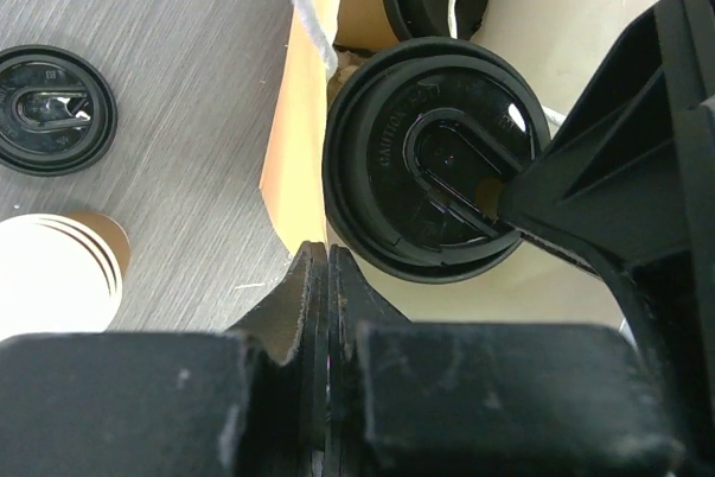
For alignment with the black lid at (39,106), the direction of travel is left.
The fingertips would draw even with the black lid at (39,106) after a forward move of 15.9 cm.
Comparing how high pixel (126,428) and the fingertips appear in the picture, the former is lower.
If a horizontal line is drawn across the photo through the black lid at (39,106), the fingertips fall below it.
